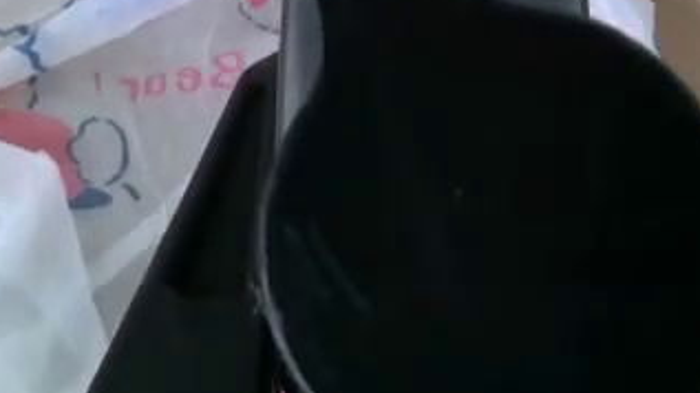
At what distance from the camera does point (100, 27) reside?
0.277 metres

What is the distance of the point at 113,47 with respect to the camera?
0.284 metres

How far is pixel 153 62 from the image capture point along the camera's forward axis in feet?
0.955

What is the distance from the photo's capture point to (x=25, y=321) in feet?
0.809

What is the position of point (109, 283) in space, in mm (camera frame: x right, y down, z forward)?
(-87, 31, 263)

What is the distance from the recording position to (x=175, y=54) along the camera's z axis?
11.58 inches

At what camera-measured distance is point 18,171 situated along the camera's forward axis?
0.242 metres

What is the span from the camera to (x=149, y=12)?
0.932 feet

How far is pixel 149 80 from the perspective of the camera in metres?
0.290

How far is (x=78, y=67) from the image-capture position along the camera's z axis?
0.922ft
